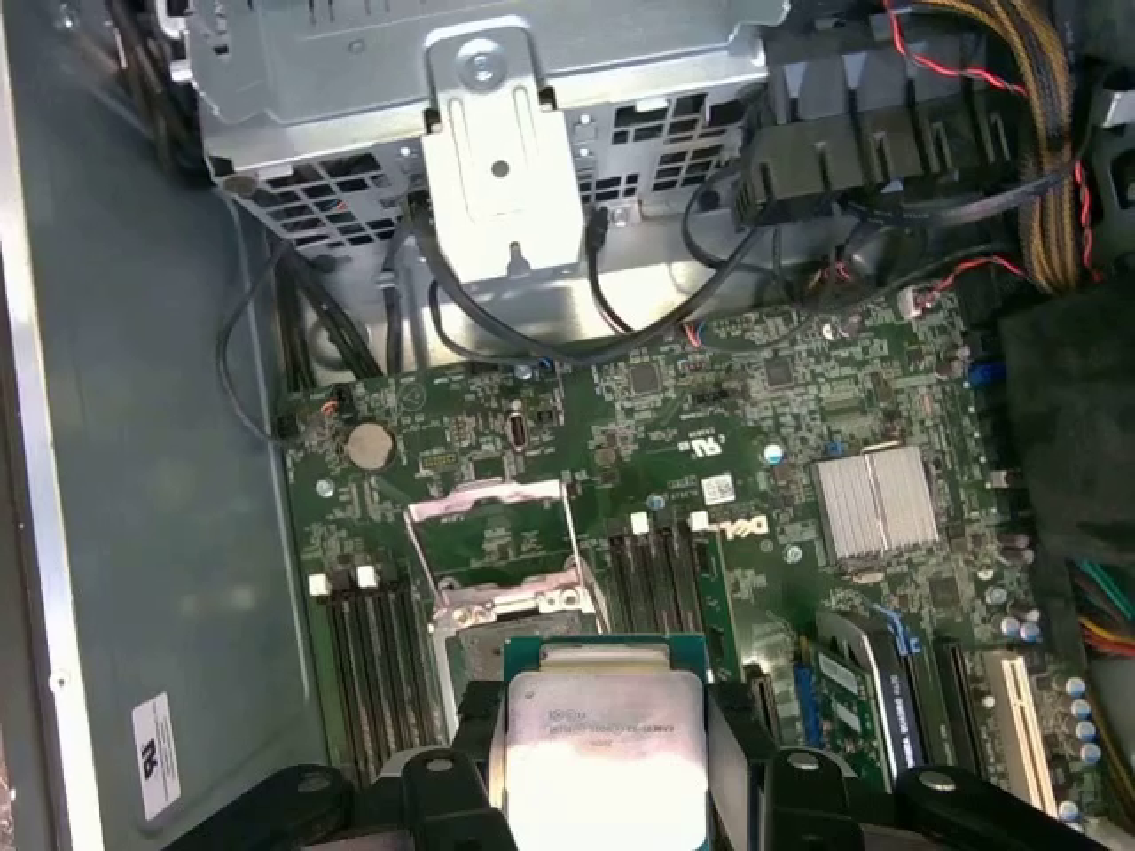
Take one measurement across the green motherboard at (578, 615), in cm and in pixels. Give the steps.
True size ≈ 30.2 cm
Edge pixels: (314, 659), (1005, 546)
Size in the image = √((1005 - 314)² + (659 - 546)²) = 700 px
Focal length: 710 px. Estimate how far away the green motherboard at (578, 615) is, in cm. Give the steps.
Distance = focal length · true size / size in the image = 710 · 30.2 / 700 = 30.6 cm
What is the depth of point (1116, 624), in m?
0.264
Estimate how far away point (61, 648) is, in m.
0.157
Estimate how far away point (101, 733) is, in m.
0.172
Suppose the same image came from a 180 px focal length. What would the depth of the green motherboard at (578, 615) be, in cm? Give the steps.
Distance = focal length · true size / size in the image = 180 · 30.2 / 700 = 7.8 cm
